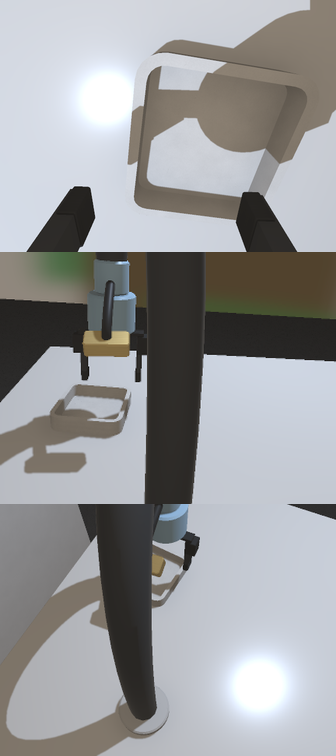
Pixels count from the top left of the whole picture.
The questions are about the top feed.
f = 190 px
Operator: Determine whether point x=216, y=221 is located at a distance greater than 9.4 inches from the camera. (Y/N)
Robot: N.
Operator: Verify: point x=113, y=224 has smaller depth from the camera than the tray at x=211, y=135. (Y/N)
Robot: N.
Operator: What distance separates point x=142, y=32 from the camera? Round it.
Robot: Approximately 13 centimetres.
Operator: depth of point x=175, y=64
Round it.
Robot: Approximately 11 centimetres.
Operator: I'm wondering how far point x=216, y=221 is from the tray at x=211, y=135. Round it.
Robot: Approximately 8 centimetres.
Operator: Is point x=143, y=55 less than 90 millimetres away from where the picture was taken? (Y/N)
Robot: N.
